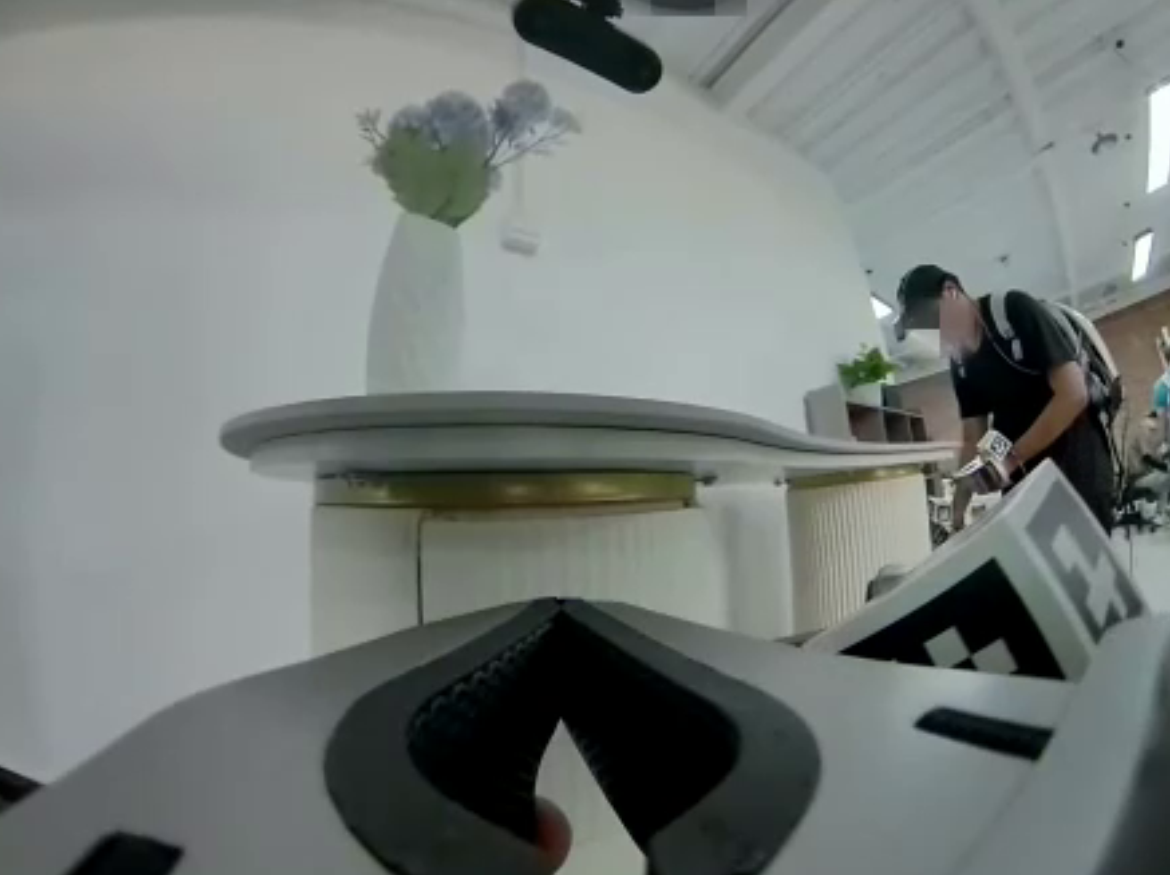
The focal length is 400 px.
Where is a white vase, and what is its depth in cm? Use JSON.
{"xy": [419, 293], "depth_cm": 28.0}
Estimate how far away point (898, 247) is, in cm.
286.1
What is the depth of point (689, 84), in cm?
157.4
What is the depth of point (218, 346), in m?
0.613
